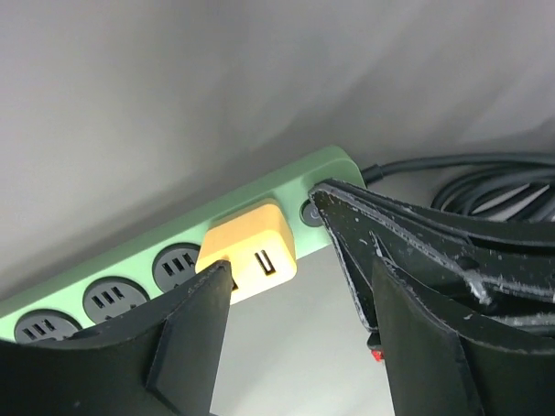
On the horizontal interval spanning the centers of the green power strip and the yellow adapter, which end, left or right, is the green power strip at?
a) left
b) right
a
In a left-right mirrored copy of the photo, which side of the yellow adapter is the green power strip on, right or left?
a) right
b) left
a
